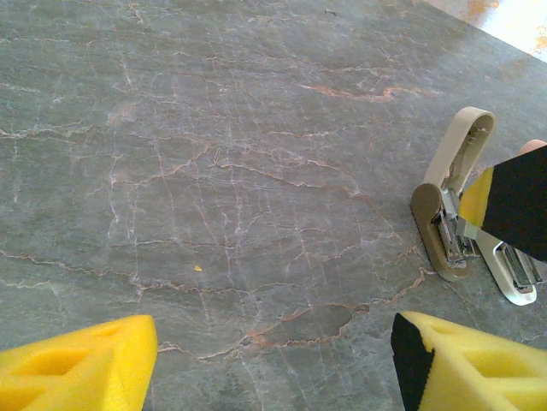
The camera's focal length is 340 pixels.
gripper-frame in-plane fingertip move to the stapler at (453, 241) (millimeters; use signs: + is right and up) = 117, -44
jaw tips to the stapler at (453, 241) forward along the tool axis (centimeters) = 11.9
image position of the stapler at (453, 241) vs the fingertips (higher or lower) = higher
